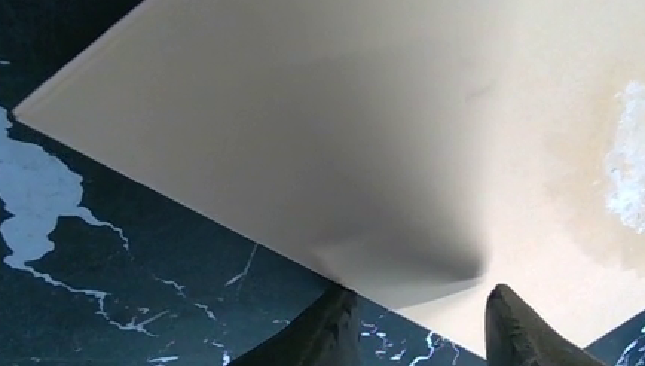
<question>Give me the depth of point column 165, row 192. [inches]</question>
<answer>It's roughly 4.0 inches from the lens.</answer>
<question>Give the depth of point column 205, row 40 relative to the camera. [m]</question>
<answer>The camera is 0.083 meters from point column 205, row 40.</answer>
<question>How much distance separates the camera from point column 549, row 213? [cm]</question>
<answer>14.4 centimeters or so.</answer>
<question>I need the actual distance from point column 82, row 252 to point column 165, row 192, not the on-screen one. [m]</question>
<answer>Best guess: 0.021 meters.</answer>
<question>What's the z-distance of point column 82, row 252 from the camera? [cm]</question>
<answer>It's roughly 11.2 centimeters from the lens.</answer>
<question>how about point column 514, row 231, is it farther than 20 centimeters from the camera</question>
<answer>No.</answer>
